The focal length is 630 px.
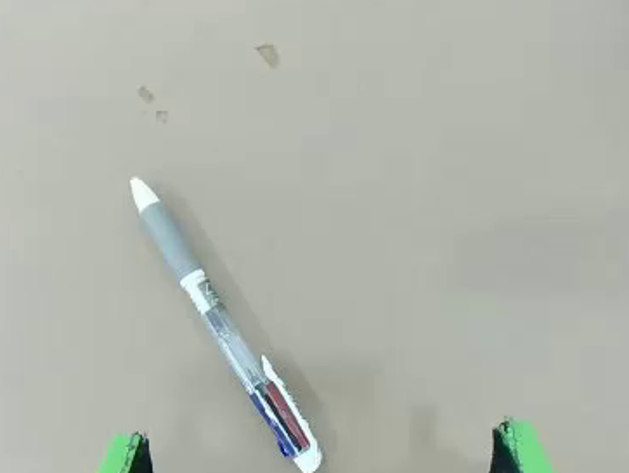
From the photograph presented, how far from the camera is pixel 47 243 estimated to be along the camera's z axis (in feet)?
0.871

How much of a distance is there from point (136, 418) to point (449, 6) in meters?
0.224

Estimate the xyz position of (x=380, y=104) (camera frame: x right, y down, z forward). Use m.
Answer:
(0.028, -0.055, 0.258)

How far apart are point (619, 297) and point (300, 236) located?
0.434 ft

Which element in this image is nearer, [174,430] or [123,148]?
[174,430]

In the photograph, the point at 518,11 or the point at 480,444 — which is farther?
the point at 518,11

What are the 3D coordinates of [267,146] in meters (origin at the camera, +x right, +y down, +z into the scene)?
(-0.019, -0.038, 0.261)

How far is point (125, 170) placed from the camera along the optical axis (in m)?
0.267

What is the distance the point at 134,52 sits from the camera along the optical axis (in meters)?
0.277

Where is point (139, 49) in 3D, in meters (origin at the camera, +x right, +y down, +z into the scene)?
(-0.081, -0.088, 0.277)

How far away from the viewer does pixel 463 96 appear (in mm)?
255

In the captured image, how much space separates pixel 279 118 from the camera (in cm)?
26.3

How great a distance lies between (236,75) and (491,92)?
11.0 centimetres

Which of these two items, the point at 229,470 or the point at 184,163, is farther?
the point at 184,163

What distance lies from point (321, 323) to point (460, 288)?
2.21 inches

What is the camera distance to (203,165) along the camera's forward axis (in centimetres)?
26.3

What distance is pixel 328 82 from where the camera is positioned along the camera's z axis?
263mm

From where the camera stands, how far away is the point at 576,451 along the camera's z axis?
0.224 m

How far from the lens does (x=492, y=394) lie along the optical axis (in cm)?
23.3

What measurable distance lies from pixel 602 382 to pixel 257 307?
0.142m

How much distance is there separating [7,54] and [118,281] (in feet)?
0.454
